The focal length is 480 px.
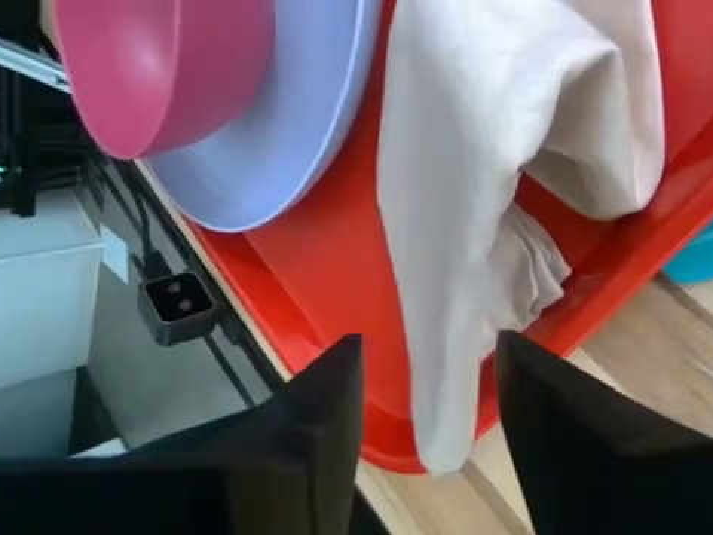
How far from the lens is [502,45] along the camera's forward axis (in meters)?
0.133

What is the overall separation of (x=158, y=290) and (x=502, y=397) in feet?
1.067

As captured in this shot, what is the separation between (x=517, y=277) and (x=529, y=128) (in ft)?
0.231

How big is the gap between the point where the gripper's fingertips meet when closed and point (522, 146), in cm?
6.1

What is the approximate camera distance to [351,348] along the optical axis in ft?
0.313

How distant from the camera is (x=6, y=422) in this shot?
3.551m

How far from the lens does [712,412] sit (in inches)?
6.42

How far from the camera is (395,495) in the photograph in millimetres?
289

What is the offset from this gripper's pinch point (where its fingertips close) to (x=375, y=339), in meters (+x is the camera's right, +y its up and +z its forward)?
(-0.006, -0.022, 0.165)

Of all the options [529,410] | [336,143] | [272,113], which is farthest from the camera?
[272,113]

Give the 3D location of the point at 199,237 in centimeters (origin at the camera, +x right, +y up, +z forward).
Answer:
(-11.2, 2.2, 35.1)

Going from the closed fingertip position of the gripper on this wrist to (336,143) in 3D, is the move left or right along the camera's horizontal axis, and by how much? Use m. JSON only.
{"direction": "left", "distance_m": 0.026}

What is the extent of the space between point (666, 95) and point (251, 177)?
9.19 inches

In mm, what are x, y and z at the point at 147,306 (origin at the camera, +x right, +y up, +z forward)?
(-151, -29, 356)

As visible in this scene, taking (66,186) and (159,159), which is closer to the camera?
(159,159)

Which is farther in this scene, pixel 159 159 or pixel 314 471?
pixel 159 159

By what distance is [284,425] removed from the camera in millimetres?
65

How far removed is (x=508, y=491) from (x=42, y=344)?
3.830 m

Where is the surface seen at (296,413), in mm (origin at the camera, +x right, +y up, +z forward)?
(-8, -21, 68)

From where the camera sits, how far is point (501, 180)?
132mm

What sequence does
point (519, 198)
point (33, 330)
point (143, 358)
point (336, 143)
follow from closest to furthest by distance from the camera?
point (519, 198) < point (336, 143) < point (143, 358) < point (33, 330)

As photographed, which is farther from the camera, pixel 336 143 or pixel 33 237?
pixel 33 237

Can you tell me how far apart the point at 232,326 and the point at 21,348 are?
11.818 ft

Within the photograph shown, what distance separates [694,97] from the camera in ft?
0.488

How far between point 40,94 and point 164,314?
0.454m

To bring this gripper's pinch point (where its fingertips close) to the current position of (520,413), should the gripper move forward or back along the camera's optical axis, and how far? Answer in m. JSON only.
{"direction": "back", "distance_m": 0.023}

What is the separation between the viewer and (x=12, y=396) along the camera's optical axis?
11.328 feet
